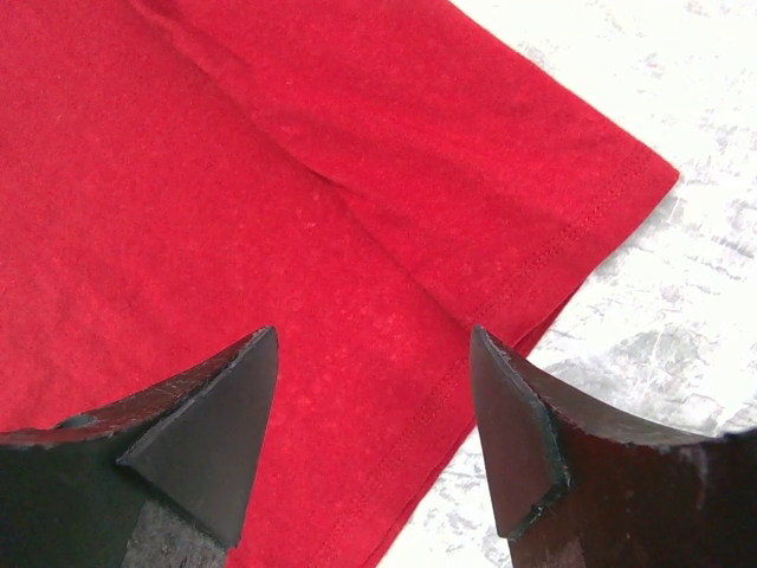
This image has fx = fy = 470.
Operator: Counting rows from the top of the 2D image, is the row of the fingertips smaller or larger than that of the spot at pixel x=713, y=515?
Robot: smaller
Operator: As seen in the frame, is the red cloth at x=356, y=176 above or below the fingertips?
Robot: above
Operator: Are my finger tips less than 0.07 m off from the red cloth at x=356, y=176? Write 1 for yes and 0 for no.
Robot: 0
